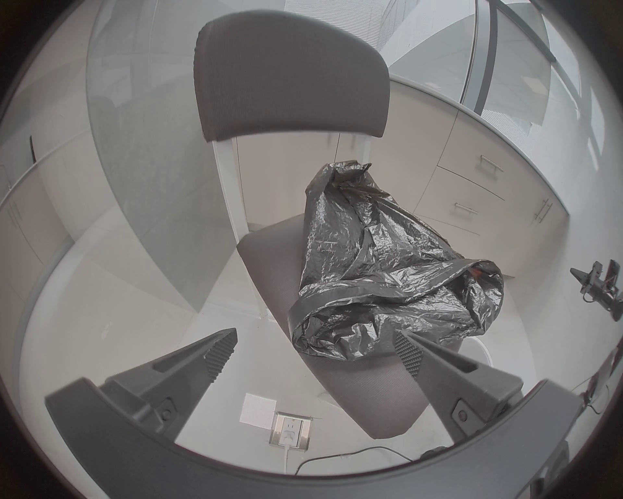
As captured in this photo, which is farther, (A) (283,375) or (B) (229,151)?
(A) (283,375)

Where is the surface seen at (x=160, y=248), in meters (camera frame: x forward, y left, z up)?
(0.354, 0.402, 0.004)

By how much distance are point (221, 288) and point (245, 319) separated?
7.51 inches

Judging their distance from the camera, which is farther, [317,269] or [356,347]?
[317,269]

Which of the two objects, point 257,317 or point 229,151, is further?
point 257,317

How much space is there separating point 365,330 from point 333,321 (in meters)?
0.035

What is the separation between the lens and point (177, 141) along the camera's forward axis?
31.6 cm

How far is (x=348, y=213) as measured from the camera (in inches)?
11.20

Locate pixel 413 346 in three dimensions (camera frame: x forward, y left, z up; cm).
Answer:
(7.2, -5.4, -5.1)

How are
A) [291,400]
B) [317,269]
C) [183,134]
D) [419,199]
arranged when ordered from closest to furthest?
[317,269] → [183,134] → [291,400] → [419,199]

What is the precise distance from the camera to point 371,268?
0.226 meters

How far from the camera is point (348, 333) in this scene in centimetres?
15.7

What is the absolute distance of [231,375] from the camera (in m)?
0.451

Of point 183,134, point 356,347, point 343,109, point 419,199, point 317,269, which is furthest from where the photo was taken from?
point 419,199

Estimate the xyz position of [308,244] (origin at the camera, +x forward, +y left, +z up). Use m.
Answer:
(0.219, 0.004, 0.008)

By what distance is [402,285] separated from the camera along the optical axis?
0.677 ft

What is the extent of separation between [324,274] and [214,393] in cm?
58.1

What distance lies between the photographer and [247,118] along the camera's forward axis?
175 millimetres

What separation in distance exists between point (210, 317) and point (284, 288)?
0.555 metres

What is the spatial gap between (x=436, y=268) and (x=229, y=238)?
0.804 meters

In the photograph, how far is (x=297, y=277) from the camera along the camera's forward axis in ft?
0.771

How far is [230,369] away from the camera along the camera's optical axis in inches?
18.30

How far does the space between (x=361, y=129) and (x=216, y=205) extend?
566 mm
